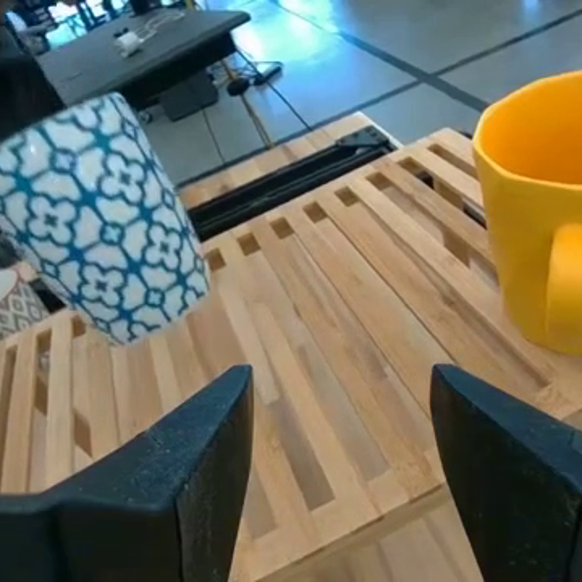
What's the camera's distance to the slats at <319, 324>? In mm, please. Number only.
302
Gripper aimed at the slats at <319, 324>, within 30 mm? Yes or no?
no
